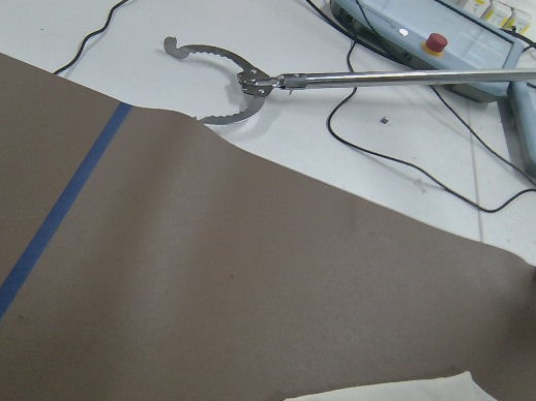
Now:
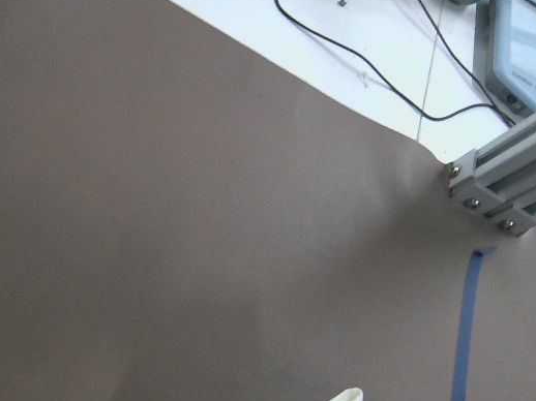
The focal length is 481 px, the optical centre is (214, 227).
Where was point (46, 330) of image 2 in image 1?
out of view
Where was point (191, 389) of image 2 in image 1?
out of view
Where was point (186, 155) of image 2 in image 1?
[403, 306]
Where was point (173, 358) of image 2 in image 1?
out of view
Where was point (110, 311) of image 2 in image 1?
out of view
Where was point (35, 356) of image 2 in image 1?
out of view
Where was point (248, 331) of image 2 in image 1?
out of view
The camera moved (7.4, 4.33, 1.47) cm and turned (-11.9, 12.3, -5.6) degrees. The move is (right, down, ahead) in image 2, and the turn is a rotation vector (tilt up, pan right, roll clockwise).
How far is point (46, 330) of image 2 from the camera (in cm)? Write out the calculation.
In image 1: out of view, so can't triangulate
Depth by eye ≈ 26.0 cm
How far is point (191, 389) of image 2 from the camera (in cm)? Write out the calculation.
In image 1: out of view, so can't triangulate
Depth by eye ≈ 28.7 cm
